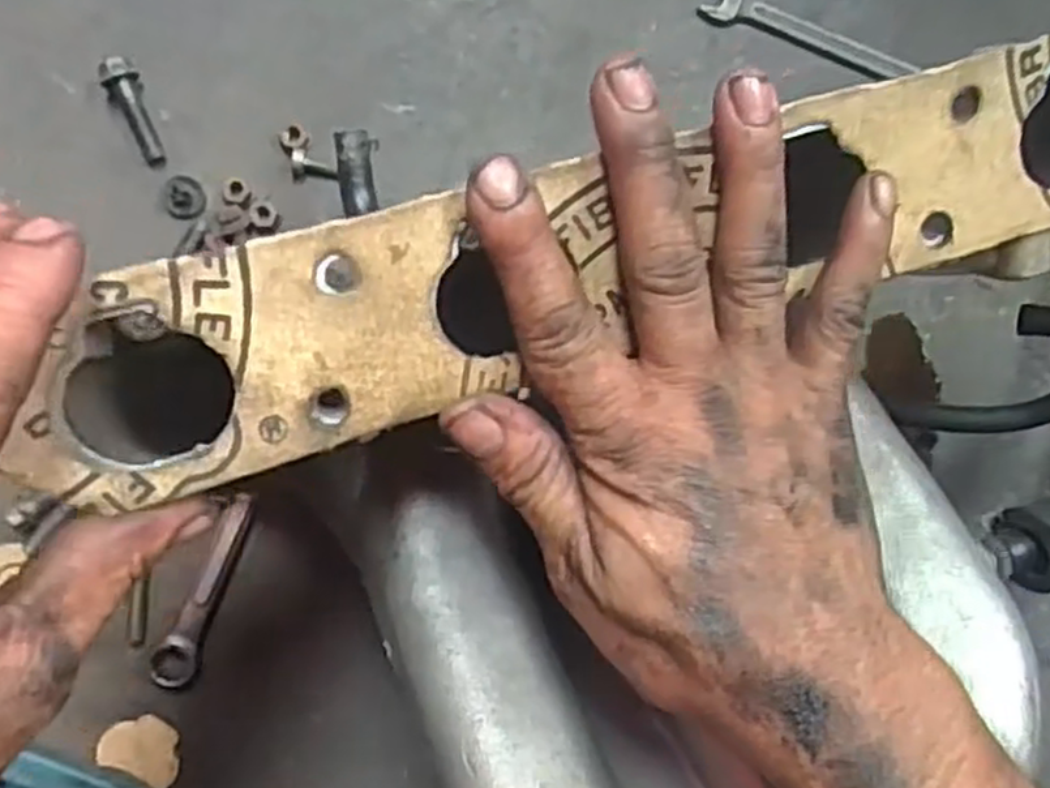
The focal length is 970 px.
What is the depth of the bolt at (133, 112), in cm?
46.4
